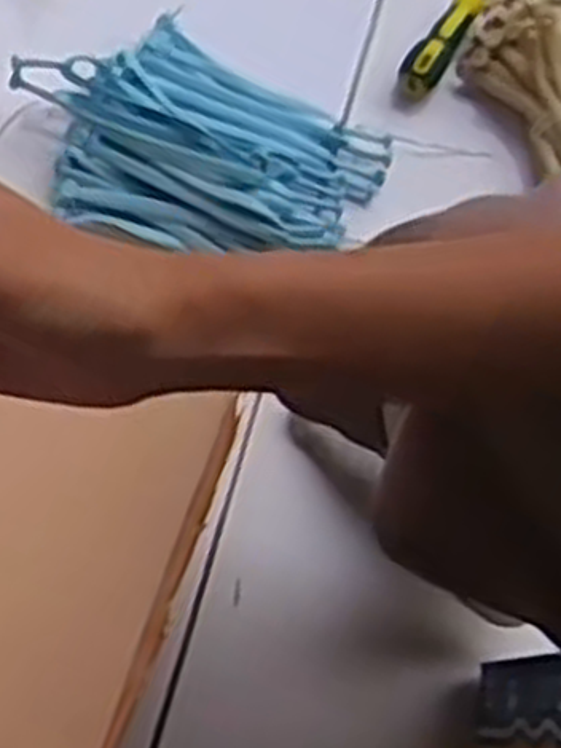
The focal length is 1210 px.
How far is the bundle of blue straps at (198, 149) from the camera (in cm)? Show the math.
Edge pixels: (16, 57), (342, 243)
Physical span ≈ 27.2 cm
Apparent span = √((342 − 16)² + (243 − 57)²) = 375 px
Depth = focal length × physical span ÷ apparent span = 1210 × 27.2 ÷ 375 = 87.8 cm
